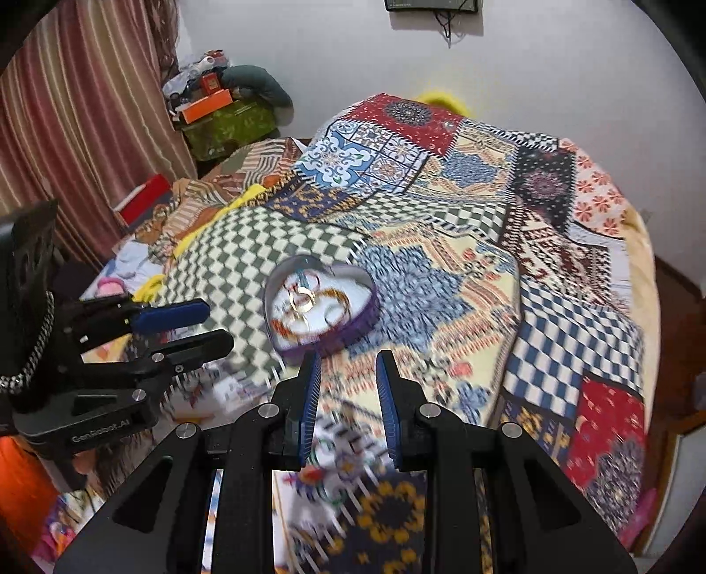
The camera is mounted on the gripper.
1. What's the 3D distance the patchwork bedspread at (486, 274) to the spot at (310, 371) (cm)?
20.9
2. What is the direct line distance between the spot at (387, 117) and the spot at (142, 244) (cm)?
79.0
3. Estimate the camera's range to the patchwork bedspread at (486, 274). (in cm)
24.0
